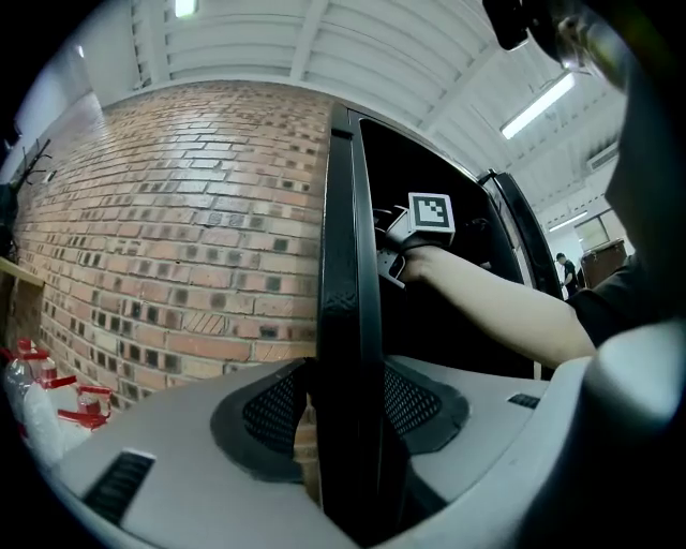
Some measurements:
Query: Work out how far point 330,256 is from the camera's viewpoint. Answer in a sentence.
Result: It's about 0.099 m away.
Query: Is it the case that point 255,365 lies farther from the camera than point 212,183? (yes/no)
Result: No
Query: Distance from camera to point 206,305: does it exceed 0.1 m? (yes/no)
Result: Yes
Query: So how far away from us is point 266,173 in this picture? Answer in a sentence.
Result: The depth is 0.501 m.
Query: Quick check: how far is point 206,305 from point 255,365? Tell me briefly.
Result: approx 0.196 m
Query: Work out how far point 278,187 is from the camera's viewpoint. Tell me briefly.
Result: About 0.502 m from the camera.
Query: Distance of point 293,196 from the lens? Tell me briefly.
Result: Looks like 0.510 m.
